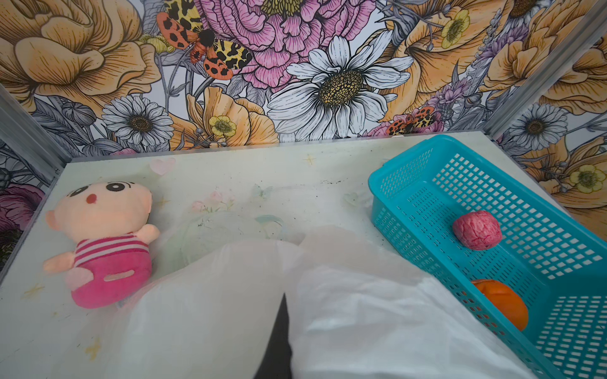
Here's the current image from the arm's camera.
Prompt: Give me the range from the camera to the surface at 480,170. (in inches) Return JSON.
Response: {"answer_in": 17.2}

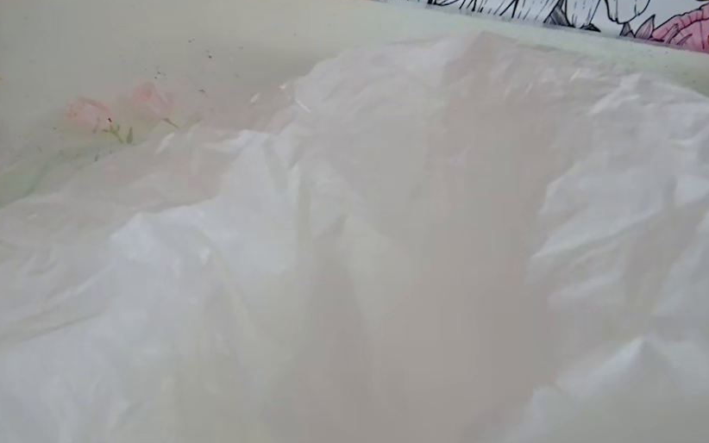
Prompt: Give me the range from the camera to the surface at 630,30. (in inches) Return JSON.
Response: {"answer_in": 21.2}

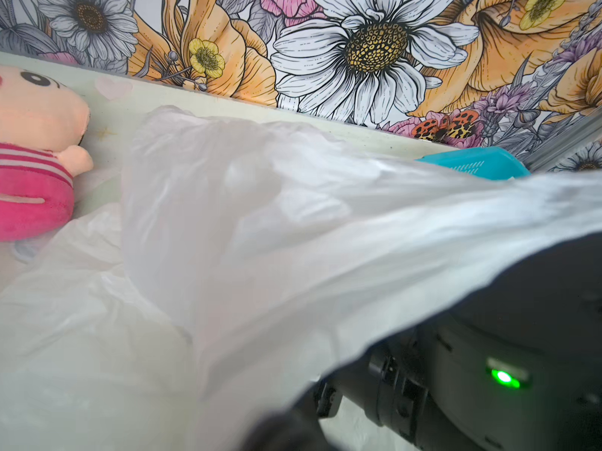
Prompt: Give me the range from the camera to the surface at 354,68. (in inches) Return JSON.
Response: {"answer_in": 18.2}

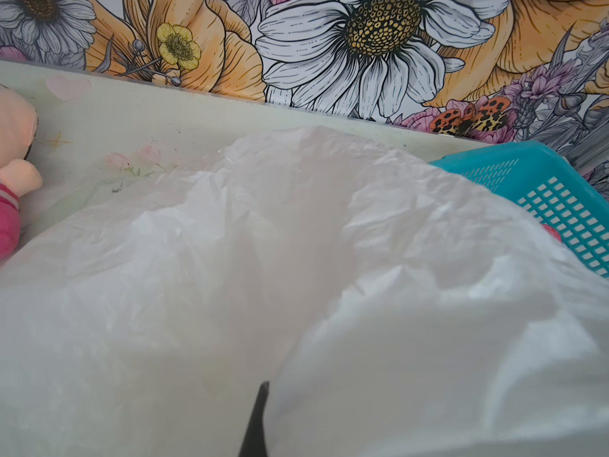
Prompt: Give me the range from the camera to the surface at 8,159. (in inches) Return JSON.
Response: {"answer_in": 9.7}

